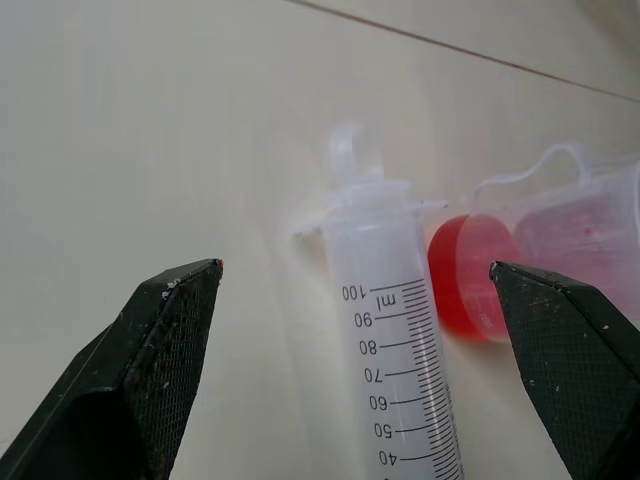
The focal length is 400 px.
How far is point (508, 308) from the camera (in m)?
0.09
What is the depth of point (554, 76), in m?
0.37
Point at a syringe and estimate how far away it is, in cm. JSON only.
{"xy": [395, 329], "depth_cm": 14.6}
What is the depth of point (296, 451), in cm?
14.3
